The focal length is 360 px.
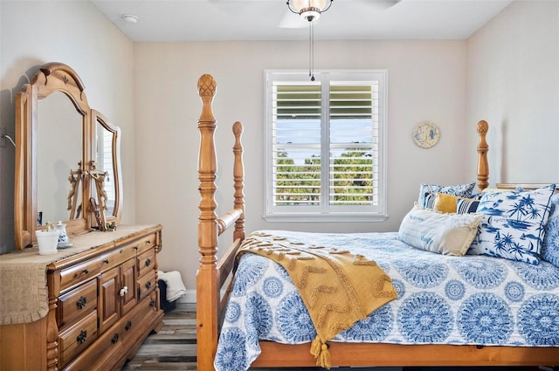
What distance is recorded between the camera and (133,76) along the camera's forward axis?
12.0 feet

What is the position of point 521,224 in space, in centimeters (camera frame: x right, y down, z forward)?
(129, 21, 190)

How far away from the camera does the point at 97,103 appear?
300cm

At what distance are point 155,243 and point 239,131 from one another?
1.18 metres

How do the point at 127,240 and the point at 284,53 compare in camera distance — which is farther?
the point at 284,53

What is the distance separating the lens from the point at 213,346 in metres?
1.70

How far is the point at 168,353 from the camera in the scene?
2.54 meters

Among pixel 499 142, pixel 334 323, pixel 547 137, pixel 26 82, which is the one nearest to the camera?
pixel 334 323

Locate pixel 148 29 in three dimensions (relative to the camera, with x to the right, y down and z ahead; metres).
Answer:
(-1.22, -1.46, 3.34)

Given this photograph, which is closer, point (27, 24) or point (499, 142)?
point (27, 24)

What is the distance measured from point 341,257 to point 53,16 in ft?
8.06

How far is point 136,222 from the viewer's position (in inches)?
144

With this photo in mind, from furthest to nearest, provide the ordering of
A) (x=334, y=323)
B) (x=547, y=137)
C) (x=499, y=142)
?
(x=499, y=142), (x=547, y=137), (x=334, y=323)

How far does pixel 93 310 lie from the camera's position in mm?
2059

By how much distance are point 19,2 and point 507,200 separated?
304 centimetres

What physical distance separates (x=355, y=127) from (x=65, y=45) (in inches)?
102

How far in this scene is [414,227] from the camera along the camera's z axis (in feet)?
7.58

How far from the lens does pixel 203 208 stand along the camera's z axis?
5.55 feet

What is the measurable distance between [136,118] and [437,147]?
309 centimetres

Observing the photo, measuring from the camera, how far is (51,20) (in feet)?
7.82

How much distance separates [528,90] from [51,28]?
3.44 metres

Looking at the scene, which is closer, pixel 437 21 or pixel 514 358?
pixel 514 358

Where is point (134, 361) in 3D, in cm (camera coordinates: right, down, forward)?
(-99, 121, 244)
